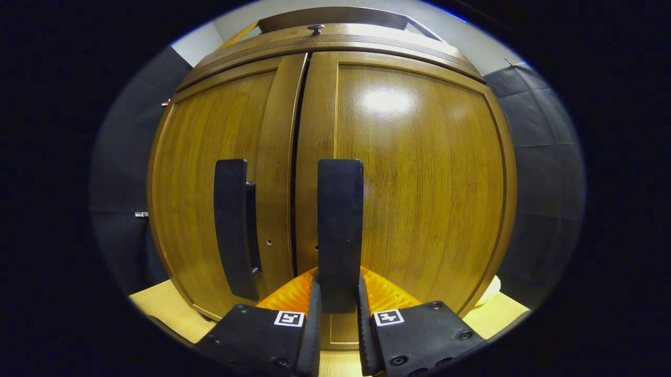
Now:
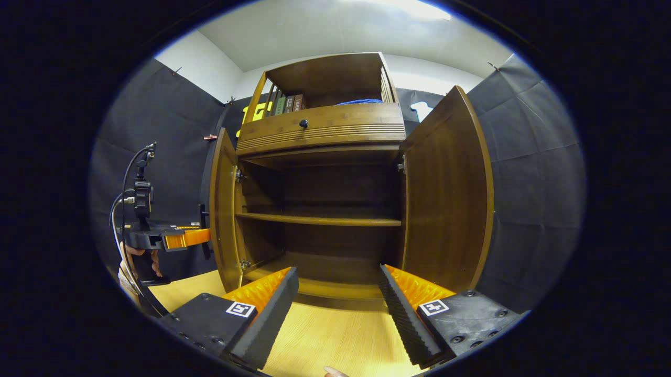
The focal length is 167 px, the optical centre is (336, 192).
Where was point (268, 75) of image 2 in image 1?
[261, 23]
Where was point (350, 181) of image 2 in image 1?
hidden
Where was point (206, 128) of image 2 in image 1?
[166, 93]
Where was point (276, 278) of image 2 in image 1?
on the gripper
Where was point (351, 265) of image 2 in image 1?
hidden
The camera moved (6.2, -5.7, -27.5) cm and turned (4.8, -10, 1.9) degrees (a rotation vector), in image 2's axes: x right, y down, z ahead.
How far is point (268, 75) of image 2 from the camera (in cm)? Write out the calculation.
In image 1: (261, 23)
Lens distortion: too large to triangulate
Depth ≈ 59.7 cm
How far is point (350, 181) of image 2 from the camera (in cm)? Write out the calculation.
In image 1: hidden, so can't triangulate
Depth ≈ 75.3 cm
